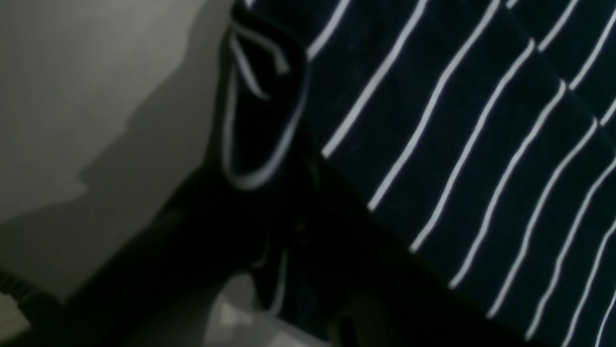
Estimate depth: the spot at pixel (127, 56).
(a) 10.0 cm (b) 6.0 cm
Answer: a
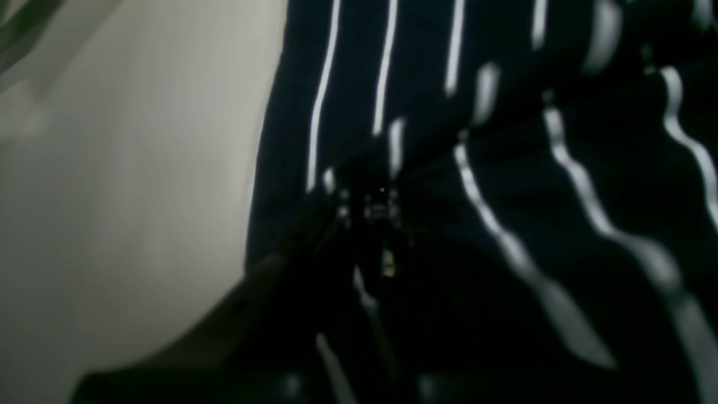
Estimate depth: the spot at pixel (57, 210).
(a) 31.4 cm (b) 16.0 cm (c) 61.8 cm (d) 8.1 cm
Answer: b
